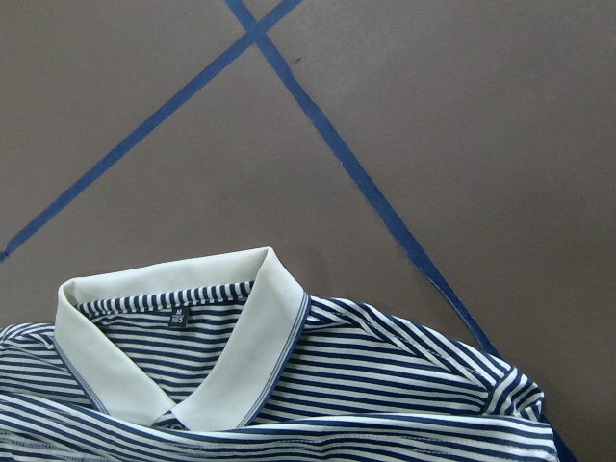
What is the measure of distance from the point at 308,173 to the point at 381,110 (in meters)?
0.061

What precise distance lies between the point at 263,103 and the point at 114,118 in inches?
4.77

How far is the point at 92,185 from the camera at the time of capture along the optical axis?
0.337 metres

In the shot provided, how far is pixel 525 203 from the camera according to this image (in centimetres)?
25.1

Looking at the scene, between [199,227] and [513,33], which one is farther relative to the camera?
[199,227]

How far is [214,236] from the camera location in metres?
0.306

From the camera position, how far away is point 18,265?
13.79 inches

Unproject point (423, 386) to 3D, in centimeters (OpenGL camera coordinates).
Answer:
(6.4, -8.8, -25.0)

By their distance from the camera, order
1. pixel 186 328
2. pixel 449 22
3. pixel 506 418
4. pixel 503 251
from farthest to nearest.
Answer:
pixel 186 328, pixel 449 22, pixel 503 251, pixel 506 418

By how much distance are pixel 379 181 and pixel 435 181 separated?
0.033 metres

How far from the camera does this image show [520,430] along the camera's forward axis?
8.61 inches

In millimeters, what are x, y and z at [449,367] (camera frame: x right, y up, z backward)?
(77, -76, -246)

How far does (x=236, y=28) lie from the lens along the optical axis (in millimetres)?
314

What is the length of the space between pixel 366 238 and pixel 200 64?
17.4 cm

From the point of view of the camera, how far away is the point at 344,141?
285mm

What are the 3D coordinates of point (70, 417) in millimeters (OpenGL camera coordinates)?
(-163, -129, -304)

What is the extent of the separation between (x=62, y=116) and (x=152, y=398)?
22.8 centimetres

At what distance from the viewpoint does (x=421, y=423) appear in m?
0.237

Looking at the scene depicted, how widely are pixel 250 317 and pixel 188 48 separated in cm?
19.9

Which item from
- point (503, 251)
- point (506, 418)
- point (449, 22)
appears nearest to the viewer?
point (506, 418)

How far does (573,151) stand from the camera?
9.73 inches

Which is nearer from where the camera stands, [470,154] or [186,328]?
[470,154]

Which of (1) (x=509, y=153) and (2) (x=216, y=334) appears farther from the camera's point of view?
(2) (x=216, y=334)
